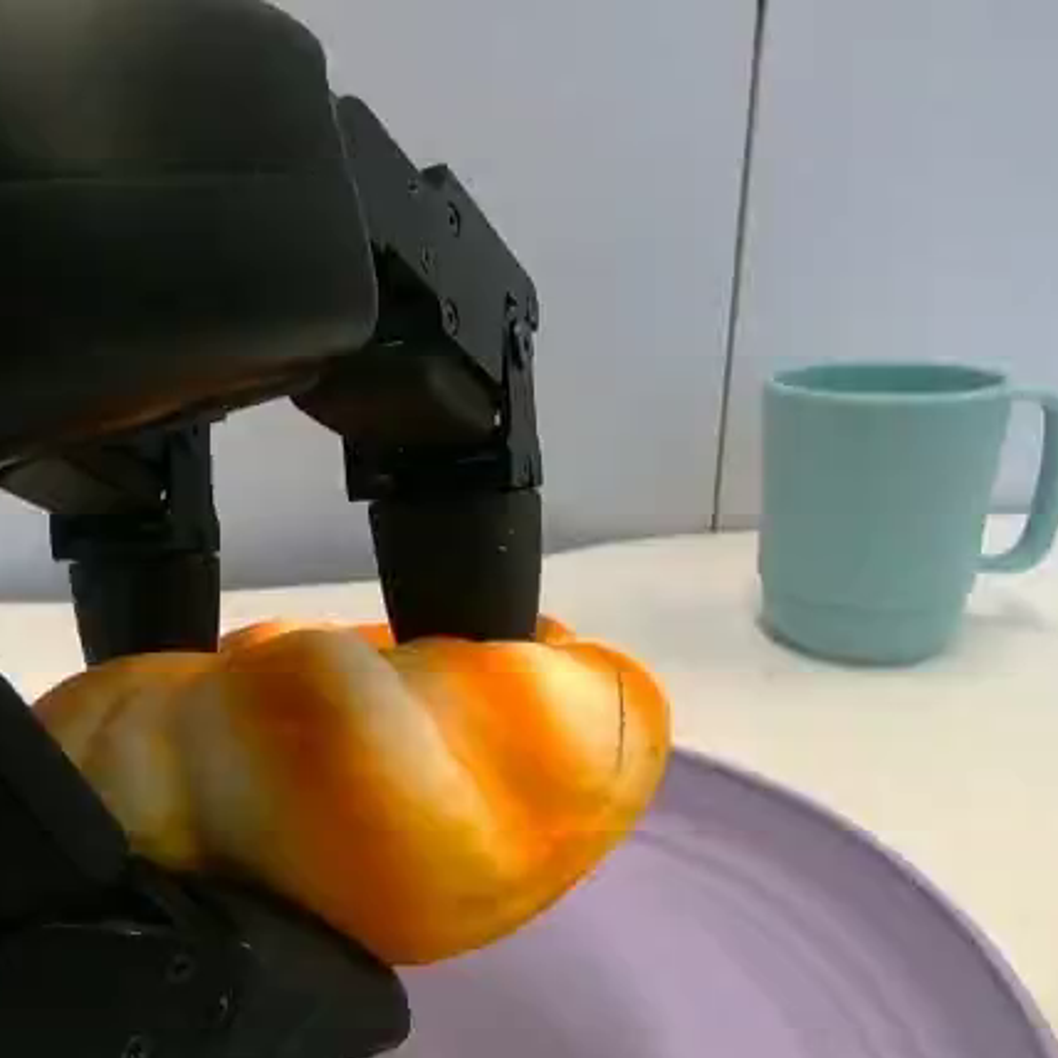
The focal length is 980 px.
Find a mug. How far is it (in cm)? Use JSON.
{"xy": [881, 451], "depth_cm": 29.5}
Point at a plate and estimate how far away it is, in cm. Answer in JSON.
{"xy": [755, 1002], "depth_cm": 18.1}
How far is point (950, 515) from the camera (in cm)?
30.2
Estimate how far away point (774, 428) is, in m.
0.319
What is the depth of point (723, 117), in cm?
37.6
